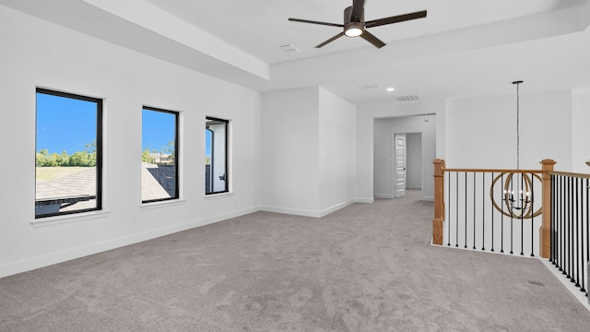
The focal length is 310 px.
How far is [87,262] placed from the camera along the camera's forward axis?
11.5 feet

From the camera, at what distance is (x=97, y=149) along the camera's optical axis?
13.2 feet

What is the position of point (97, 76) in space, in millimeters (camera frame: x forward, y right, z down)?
(3924, -2490, -1132)

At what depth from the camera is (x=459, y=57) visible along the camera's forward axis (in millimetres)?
4555

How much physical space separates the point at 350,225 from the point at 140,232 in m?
3.33

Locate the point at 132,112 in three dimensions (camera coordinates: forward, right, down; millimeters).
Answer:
(4332, -2262, -750)

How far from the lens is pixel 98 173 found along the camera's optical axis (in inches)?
159

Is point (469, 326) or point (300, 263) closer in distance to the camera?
point (469, 326)

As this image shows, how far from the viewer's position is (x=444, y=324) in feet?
7.13

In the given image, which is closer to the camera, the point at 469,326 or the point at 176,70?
the point at 469,326

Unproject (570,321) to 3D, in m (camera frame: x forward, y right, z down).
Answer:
(2.19, 1.93, 1.09)

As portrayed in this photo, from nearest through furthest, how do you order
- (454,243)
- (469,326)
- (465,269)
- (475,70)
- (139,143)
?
(469,326)
(465,269)
(139,143)
(475,70)
(454,243)

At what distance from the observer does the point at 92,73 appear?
12.7 feet

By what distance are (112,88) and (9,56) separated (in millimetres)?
1053

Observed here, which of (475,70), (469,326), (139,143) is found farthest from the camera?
(475,70)

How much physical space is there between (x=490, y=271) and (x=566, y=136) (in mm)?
5536

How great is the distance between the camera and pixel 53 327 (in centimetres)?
215

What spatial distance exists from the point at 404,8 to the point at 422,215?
4.16m

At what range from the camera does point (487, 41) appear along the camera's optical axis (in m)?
4.16

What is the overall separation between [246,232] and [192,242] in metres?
0.86

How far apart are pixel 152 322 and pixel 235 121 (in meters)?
4.49

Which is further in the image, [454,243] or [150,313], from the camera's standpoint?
[454,243]

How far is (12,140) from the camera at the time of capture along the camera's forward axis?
3176mm
